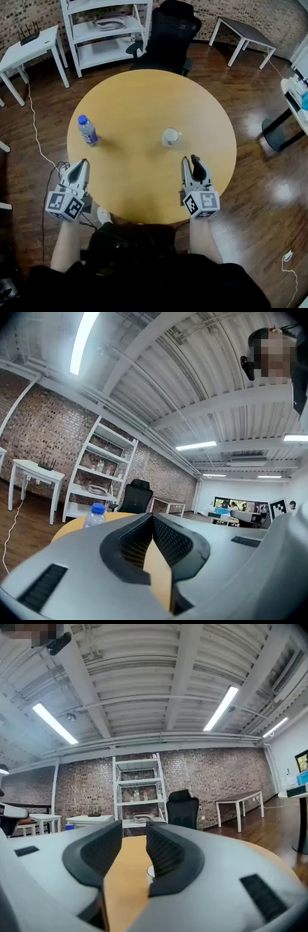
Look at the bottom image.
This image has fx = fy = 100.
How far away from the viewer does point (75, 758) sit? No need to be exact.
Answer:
2.4 metres
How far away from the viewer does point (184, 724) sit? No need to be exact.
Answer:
2.6 metres
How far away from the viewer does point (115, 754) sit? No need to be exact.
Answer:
2.6 metres
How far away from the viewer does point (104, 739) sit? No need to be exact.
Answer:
2.1 metres
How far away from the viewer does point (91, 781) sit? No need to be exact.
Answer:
2.3 metres
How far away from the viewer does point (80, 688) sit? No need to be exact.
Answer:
0.9 metres
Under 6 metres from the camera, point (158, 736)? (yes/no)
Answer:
Yes
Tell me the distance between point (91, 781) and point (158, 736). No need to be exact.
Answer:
2.2 metres
